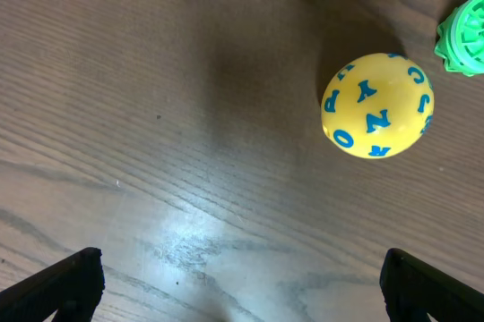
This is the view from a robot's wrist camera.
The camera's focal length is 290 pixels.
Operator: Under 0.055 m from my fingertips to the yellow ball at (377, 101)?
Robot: No.
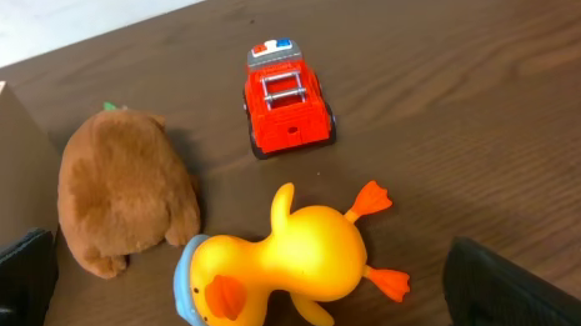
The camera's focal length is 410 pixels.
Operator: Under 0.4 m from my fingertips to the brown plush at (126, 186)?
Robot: Yes.
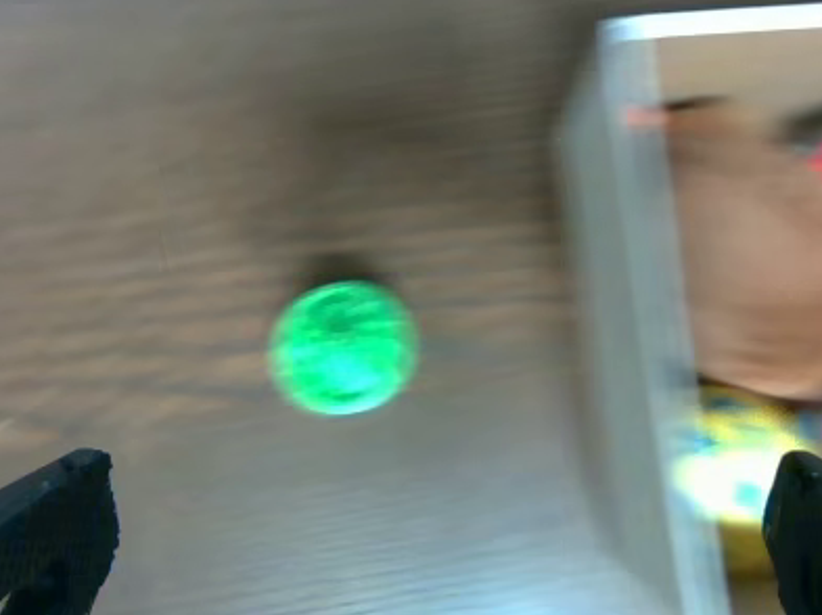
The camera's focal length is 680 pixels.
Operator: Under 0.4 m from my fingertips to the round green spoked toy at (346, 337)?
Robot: Yes.
